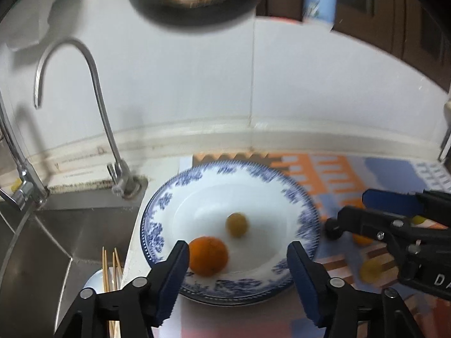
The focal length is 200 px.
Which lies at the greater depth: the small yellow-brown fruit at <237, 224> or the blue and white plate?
The blue and white plate.
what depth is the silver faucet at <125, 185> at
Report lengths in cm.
~26.9 cm.
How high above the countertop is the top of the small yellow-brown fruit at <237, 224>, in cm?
~2.3 cm.
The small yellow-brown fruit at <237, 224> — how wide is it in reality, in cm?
~2.5 cm.
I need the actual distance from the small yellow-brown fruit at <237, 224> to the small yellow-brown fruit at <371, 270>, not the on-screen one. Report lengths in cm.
~16.1 cm.
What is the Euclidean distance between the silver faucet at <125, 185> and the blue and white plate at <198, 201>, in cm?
~12.5 cm.
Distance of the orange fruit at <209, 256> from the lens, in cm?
~16.6 cm.
